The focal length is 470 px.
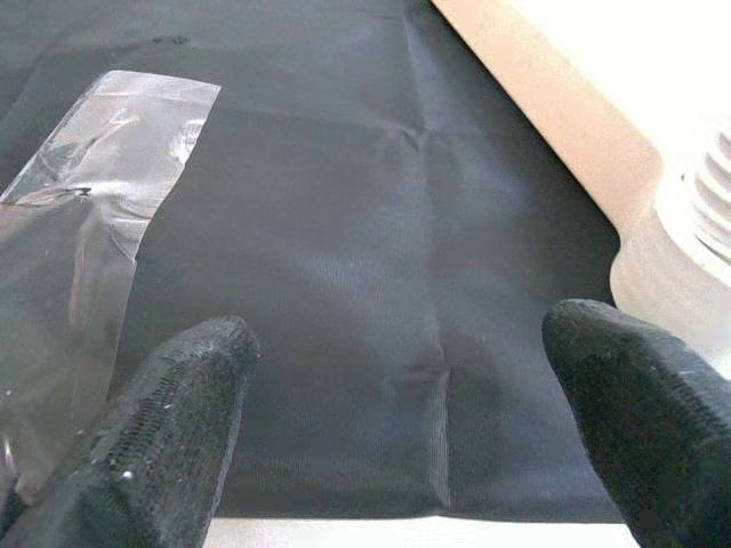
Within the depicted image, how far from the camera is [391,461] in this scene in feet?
0.356

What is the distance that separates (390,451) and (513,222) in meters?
0.091

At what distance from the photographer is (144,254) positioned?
0.135 metres

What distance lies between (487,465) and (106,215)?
0.413 ft

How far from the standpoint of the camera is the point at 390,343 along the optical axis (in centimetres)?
12.5

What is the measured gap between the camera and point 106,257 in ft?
0.415

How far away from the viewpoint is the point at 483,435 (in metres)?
0.114

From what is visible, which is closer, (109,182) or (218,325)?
(218,325)

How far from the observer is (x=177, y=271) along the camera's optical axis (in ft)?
0.435

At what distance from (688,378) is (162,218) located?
0.460ft

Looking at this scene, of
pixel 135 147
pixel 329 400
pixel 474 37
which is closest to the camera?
pixel 329 400

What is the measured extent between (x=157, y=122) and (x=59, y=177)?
0.041 meters

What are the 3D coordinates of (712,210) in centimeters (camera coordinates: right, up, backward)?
(8.8, 1.9, -11.6)

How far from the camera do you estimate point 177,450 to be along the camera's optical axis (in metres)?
0.066

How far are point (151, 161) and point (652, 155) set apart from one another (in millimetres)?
160

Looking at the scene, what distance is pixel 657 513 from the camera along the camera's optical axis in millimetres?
67

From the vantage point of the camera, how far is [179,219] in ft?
0.472

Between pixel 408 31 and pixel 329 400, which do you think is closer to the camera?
pixel 329 400

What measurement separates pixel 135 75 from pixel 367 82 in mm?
98

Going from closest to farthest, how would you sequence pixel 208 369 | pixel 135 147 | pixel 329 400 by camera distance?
1. pixel 208 369
2. pixel 329 400
3. pixel 135 147

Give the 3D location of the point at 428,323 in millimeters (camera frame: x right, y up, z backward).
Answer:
(17, -12, -130)

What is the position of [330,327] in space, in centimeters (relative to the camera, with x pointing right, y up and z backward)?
(-1.1, -1.2, -12.6)

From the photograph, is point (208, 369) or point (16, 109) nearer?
point (208, 369)
